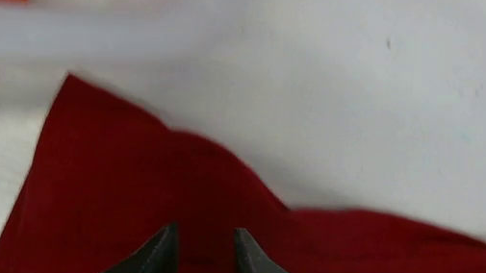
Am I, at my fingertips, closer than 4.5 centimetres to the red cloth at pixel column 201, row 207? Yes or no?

No.

